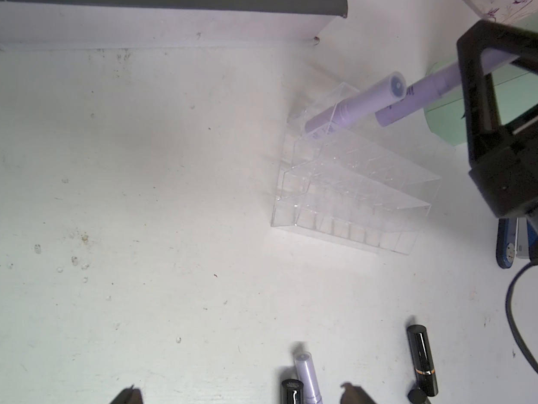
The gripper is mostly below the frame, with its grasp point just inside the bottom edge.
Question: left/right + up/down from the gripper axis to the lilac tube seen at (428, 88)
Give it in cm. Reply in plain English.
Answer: The in-plane displacement from the gripper axis to the lilac tube seen at (428, 88) amounts to 12.2 cm right and 8.3 cm up.

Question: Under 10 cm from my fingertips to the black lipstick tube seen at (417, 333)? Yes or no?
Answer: No

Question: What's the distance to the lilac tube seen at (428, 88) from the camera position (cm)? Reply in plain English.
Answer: Seen from the camera, the lilac tube seen at (428, 88) lies at a depth of 19.1 cm.

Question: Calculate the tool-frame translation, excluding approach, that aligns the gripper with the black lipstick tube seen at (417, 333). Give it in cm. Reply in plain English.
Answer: To center the black lipstick tube seen at (417, 333) on the tool axis, the gripper moves 20.2 cm right and 15.8 cm down.

